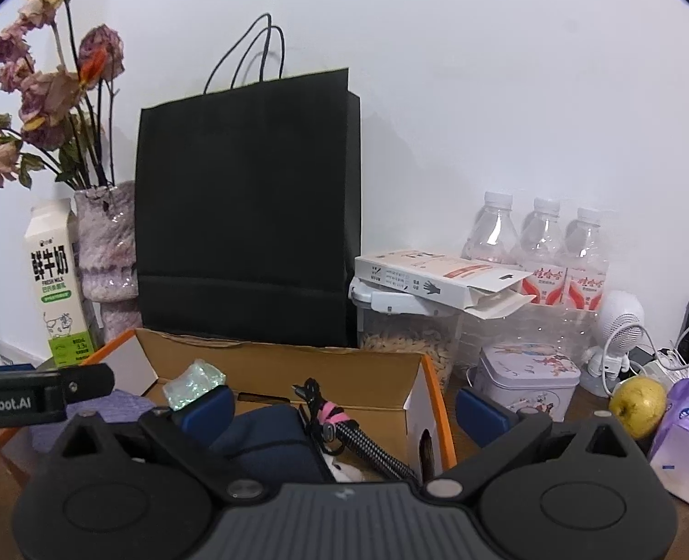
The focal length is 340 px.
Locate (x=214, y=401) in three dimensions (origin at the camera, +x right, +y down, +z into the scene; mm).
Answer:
(-46, 42, 107)

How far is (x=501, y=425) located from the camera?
8.9 cm

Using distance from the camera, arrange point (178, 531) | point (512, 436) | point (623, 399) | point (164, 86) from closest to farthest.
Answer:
point (178, 531) → point (512, 436) → point (623, 399) → point (164, 86)

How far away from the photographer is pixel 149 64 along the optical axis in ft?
1.255

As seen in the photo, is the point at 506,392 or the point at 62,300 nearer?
the point at 506,392

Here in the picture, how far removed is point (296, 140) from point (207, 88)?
0.231m

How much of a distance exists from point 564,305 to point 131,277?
51.9 cm

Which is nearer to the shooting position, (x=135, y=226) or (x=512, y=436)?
(x=512, y=436)

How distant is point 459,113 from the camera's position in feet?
1.143

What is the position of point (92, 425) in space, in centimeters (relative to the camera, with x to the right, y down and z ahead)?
(-6.5, 3.6, 6.3)

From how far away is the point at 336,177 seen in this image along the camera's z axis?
27.4 cm

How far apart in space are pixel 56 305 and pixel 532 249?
614 mm

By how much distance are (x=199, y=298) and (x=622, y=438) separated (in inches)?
14.22

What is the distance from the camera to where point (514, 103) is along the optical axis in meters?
0.330

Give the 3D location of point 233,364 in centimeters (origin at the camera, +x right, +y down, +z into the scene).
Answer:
(-11.5, 8.6, 33.1)

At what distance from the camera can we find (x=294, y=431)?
17.2 cm

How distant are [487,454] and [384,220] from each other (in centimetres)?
35.4

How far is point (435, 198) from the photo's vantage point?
0.382 meters

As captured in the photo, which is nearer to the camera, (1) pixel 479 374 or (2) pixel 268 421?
(2) pixel 268 421

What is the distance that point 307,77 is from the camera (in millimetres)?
257

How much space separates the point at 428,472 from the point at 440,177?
310mm

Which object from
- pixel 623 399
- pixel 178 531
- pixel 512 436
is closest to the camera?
pixel 178 531

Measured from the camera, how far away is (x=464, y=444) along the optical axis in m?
0.276
